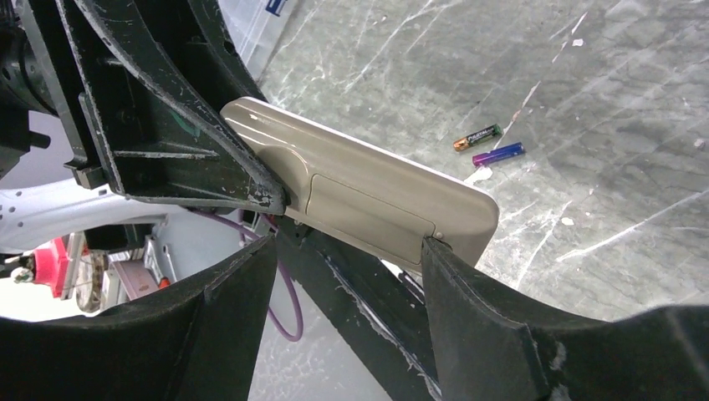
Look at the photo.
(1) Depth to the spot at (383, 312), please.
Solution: 39.2 cm
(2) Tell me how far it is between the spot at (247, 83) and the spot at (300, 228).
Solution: 30.9 cm
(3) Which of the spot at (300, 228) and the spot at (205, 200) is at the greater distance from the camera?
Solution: the spot at (300, 228)
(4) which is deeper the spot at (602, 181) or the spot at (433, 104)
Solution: the spot at (433, 104)
